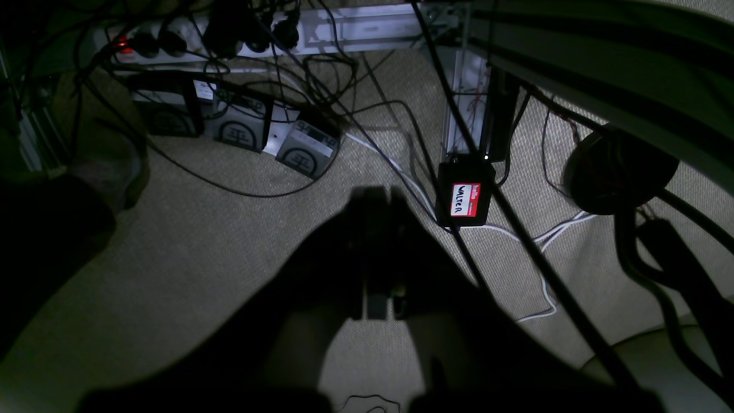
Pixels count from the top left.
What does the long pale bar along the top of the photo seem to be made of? It seems to be made of metal.
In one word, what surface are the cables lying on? Floor
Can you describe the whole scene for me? This is a dim view of a greyish floor crossed by many dark cables and a few pale ones. Plugs and small boxy devices sit near a pale metal bar along the top, and a dark round object is on the right. The dark shape of the gripper fills the lower middle.
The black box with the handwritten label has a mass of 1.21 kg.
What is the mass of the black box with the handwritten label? 1.21 kg
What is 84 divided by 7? It's 12
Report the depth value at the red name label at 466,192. 22.4 in.
